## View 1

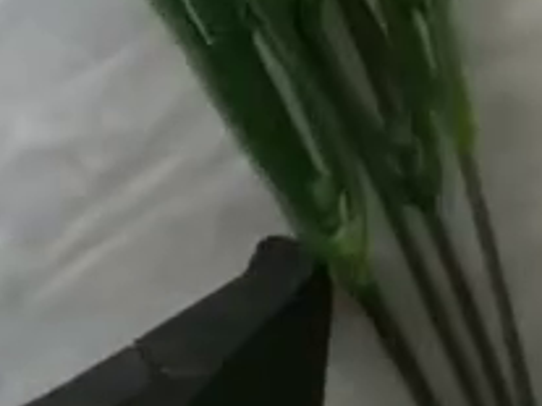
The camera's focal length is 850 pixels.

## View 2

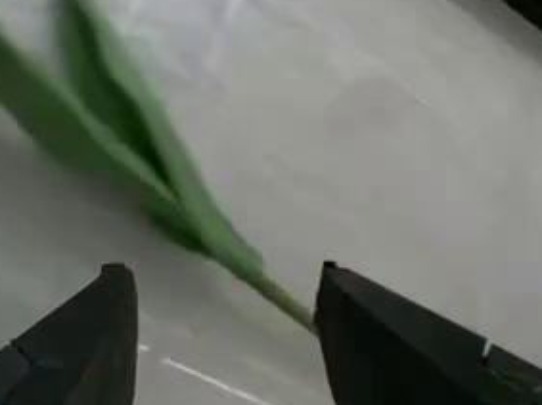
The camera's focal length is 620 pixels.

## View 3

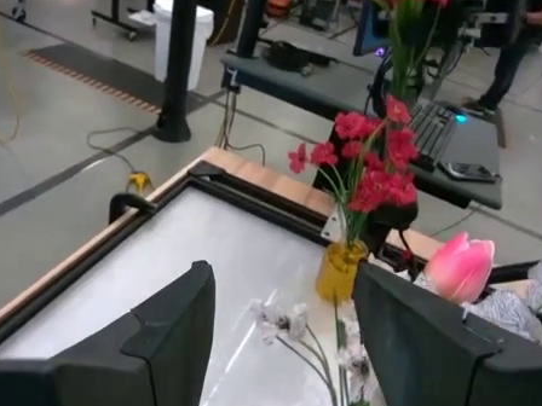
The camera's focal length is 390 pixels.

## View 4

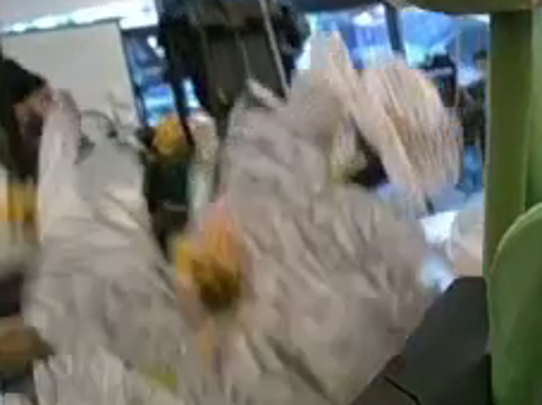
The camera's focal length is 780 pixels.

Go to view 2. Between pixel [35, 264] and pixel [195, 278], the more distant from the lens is pixel [195, 278].
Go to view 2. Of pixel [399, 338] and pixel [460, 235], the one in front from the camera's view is pixel [399, 338].
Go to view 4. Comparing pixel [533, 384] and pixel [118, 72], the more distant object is pixel [118, 72].
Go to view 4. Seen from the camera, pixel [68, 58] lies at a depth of 3.934 meters.
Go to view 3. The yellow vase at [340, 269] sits 0.594 meters from the camera.
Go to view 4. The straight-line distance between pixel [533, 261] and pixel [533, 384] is 0.013 meters.
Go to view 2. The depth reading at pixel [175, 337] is 0.165 meters.
